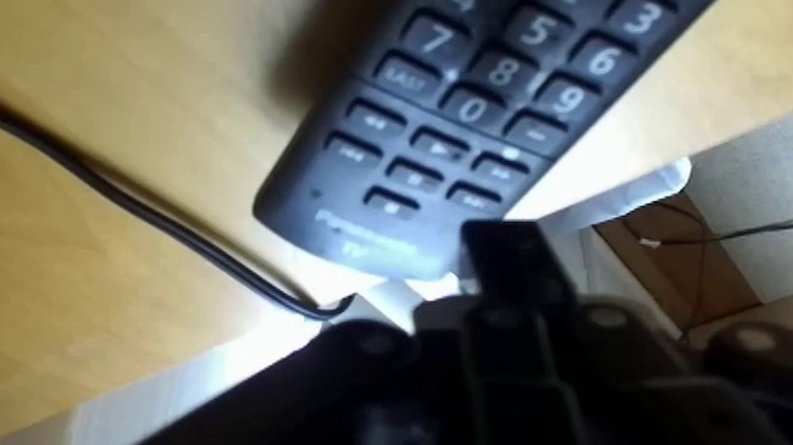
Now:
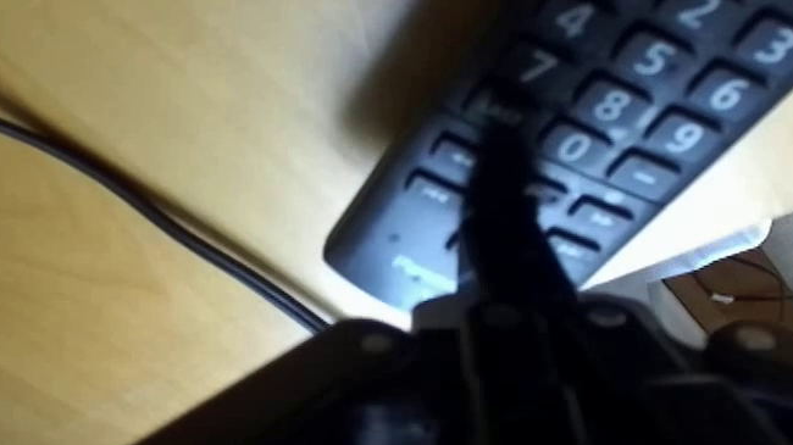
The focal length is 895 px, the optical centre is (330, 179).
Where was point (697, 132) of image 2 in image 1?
[579, 94]
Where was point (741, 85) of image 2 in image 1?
[614, 53]
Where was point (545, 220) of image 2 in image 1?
[451, 174]
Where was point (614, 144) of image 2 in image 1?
[508, 106]
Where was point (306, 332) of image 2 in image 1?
[239, 283]
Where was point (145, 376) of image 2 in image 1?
[88, 329]
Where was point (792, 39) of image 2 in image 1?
[655, 12]
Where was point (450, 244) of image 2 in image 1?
[368, 201]
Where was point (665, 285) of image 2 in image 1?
[596, 232]
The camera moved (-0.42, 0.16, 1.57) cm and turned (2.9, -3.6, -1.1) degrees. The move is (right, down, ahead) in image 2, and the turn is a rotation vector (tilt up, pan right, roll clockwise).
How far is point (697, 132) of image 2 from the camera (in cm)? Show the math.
Same point in image 1: (579, 94)
Lens distortion: small
With the camera's turn undone = (579, 94) rotated by (-2.9, 3.6, 1.1) degrees = (641, 144)
Disparity in x = 641 - 697 = -56 px
Pixels from centre = 641 - 330 = 311 px
Depth = (focal length * move right - pixels from centre * move ahead) / disparity = (895 * (-0.42) - 311 * 1.57) / (-56) = (-375.9 - 488.27) / (-56) = -864.17 / (-56) = 15.4 cm
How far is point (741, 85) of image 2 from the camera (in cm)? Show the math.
Same point in image 1: (614, 53)
Lens distortion: small
With the camera's turn undone = (614, 53) rotated by (-2.9, 3.6, 1.1) degrees = (677, 103)
Disparity in x = 677 - 741 = -64 px
Pixels from centre = 677 - 330 = 347 px
Depth = (focal length * move right - pixels from centre * move ahead) / disparity = (895 * (-0.42) - 347 * 1.57) / (-64) = (-375.9 - 544.79) / (-64) = -920.69 / (-64) = 14.4 cm
